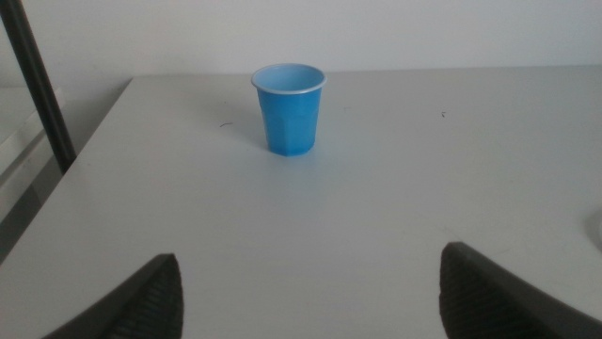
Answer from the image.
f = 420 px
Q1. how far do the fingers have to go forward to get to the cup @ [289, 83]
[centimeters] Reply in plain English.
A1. Along the tool axis, the cup @ [289, 83] sits beyond the tool tip by 35.0 cm.

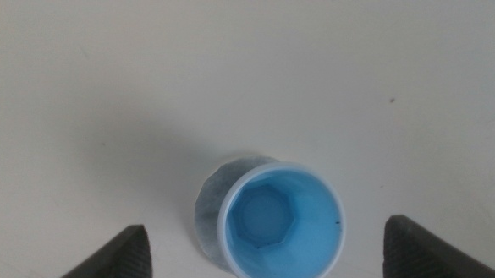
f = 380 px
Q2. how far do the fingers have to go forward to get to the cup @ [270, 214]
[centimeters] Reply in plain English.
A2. Along the tool axis, the cup @ [270, 214] sits beyond the tool tip by 14.4 cm.

